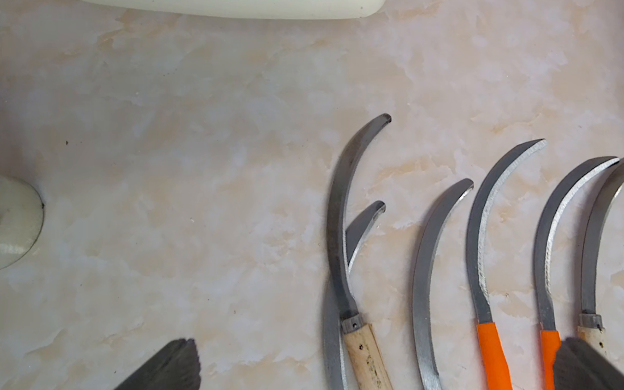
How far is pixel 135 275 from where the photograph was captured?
1.045 ft

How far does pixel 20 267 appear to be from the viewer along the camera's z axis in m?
0.32

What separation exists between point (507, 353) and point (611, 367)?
0.26 meters

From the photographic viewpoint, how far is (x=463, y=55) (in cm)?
33.9

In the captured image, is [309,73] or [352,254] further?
[309,73]

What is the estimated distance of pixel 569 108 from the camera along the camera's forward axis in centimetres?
32.8

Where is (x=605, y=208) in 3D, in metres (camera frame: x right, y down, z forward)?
(0.262, 0.012, 0.308)

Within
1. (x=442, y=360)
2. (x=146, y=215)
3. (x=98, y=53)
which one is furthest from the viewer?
(x=98, y=53)

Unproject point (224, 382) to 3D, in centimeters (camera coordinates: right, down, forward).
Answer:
(-5.9, 12.3, 30.5)

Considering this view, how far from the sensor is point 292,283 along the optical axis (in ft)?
1.03

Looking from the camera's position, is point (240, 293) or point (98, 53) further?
point (98, 53)

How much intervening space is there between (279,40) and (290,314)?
0.22 meters

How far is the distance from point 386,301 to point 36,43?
354 millimetres

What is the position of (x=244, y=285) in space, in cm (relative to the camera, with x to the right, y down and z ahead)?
(-4.9, 6.3, 31.5)

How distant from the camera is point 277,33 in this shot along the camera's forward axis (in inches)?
13.63

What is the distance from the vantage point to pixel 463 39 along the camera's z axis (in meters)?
0.34

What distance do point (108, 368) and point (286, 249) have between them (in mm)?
141

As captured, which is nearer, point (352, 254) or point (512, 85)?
point (352, 254)

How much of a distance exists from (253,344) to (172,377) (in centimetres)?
21.2

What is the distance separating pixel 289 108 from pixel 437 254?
0.563 feet

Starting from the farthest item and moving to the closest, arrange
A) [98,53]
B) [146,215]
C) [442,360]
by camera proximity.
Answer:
[98,53]
[146,215]
[442,360]

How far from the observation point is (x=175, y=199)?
326 mm

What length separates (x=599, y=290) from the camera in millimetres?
304
